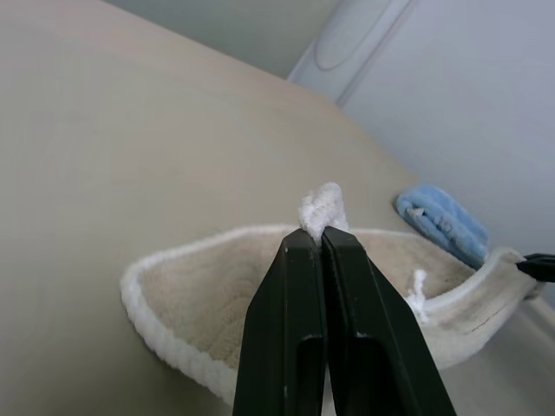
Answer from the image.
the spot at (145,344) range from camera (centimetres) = 14
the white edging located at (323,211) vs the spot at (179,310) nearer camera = white edging located at (323,211)
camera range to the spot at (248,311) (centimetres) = 7
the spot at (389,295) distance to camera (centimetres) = 7
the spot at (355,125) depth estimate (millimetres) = 827
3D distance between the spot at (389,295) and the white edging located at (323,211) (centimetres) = 3
